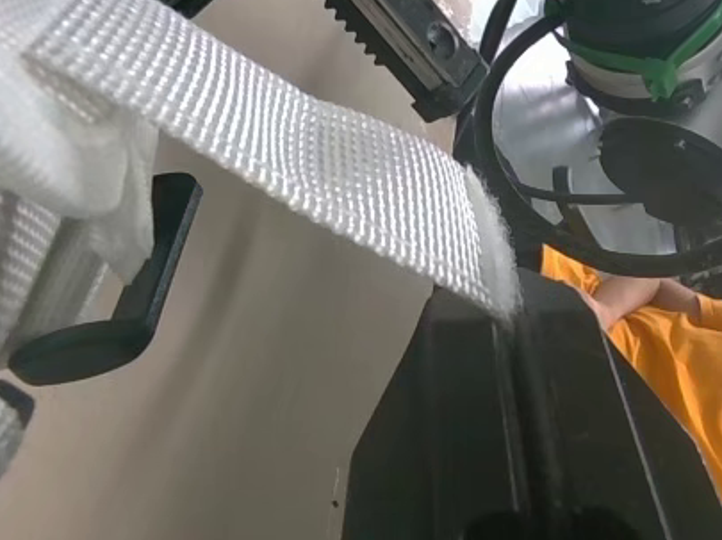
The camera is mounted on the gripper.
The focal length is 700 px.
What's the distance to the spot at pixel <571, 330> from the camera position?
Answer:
about 7.1 cm
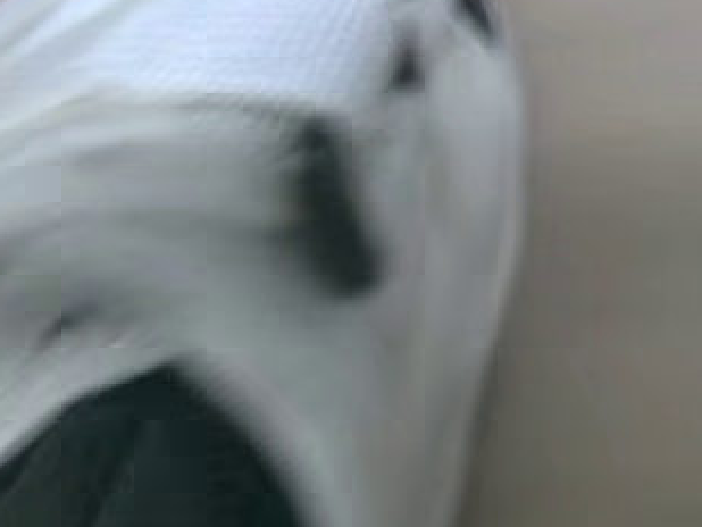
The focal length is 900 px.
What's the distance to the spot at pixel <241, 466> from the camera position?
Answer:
about 8.4 cm
